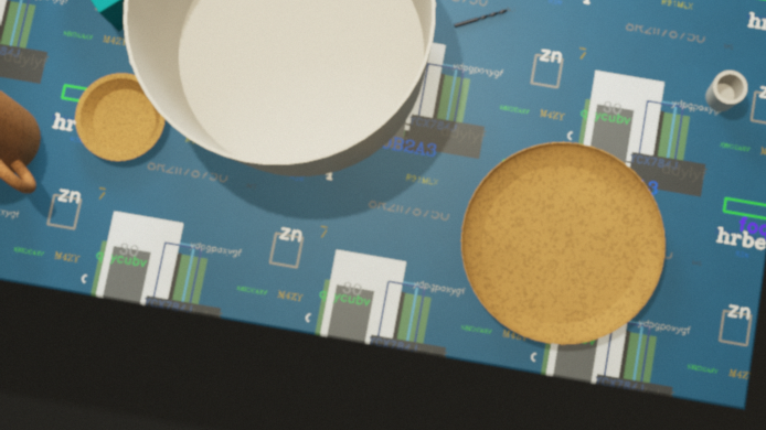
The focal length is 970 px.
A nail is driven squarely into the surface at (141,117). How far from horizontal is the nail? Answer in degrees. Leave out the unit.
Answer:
90
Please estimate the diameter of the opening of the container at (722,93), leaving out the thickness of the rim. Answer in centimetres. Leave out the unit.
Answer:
2.4
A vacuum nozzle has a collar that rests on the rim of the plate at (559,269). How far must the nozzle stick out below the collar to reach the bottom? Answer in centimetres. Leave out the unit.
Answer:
1.5
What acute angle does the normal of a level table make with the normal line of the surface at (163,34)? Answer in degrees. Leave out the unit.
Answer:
84
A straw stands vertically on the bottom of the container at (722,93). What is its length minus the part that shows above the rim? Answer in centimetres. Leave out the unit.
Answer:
2.6
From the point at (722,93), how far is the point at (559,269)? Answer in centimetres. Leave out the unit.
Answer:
22.3
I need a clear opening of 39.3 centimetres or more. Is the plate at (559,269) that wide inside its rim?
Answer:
Nope.
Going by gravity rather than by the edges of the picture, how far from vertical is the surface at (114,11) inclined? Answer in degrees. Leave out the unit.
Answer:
0
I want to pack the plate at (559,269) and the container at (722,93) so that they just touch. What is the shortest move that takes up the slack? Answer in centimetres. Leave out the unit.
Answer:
9.8
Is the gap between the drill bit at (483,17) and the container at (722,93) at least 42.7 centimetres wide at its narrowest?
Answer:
Nope.
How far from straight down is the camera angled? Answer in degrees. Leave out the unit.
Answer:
10
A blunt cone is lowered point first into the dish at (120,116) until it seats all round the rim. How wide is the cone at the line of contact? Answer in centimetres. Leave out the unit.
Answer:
7.2
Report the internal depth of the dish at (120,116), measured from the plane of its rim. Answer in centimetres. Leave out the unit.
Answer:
1.1
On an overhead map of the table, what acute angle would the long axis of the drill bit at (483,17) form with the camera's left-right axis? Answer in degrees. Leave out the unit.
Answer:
16
